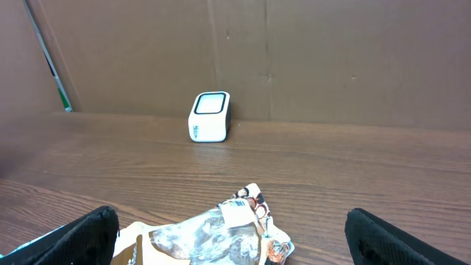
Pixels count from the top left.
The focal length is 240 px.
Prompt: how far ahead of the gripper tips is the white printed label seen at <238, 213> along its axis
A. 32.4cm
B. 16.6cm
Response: B.

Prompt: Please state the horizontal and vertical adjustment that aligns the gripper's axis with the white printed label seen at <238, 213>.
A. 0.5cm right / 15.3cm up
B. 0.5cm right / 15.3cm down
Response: B.

